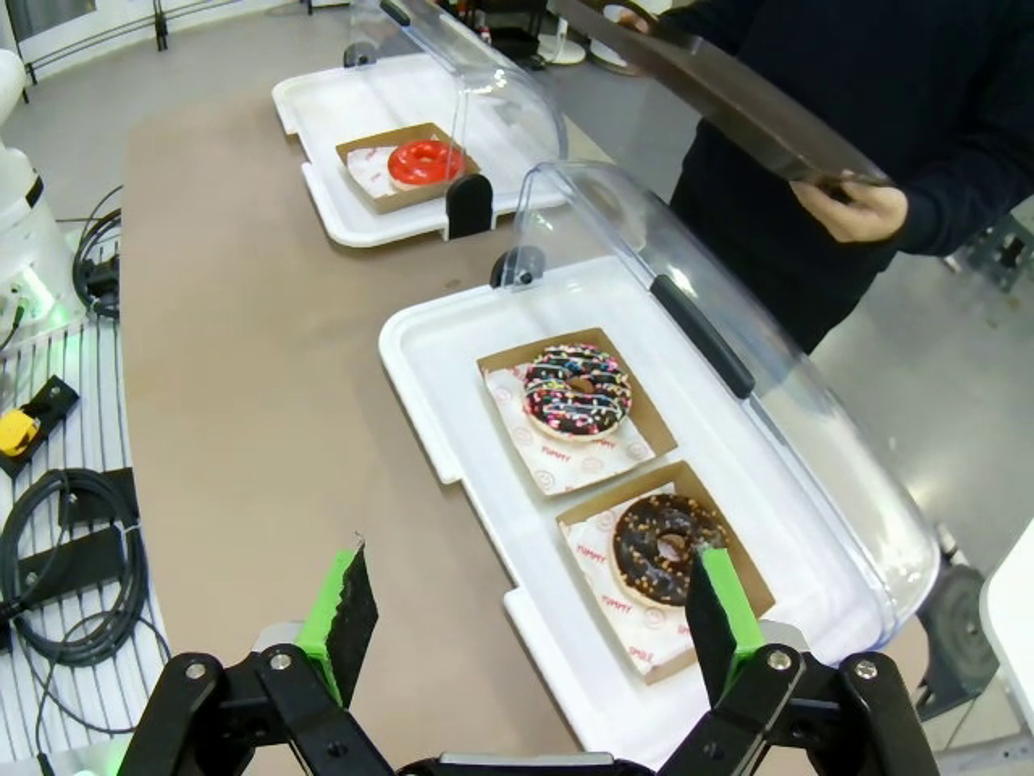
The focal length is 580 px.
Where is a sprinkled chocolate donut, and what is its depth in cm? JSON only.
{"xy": [575, 387], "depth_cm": 49.5}
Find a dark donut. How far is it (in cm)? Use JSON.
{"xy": [690, 526], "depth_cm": 44.0}
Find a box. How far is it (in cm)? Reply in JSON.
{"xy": [640, 626], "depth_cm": 41.8}
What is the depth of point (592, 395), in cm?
49.3
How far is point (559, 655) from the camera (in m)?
0.385
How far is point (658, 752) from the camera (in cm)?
36.3
